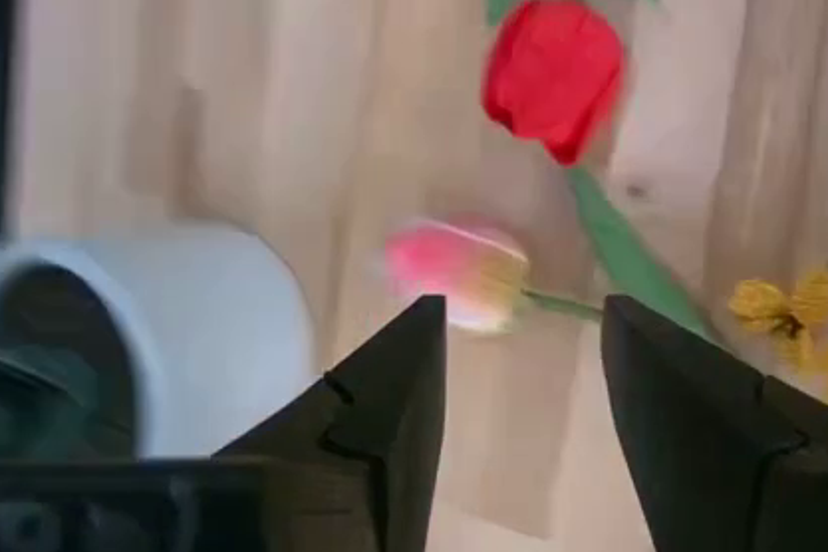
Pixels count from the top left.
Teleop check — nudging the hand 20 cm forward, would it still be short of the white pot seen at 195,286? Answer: No.
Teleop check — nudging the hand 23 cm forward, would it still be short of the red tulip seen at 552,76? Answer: No.
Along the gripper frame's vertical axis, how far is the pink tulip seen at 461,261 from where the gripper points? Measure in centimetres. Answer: Down by 3.3 cm.
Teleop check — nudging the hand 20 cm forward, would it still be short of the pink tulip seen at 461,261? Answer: No.
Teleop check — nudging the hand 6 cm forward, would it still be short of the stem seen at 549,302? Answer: Yes.
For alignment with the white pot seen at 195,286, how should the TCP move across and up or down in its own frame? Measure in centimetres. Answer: Left by 10.4 cm, down by 4.1 cm.
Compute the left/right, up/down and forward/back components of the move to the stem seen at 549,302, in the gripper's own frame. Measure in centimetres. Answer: Right by 1.3 cm, down by 4.5 cm, forward by 9.3 cm.
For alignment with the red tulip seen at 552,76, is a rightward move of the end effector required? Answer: Yes.
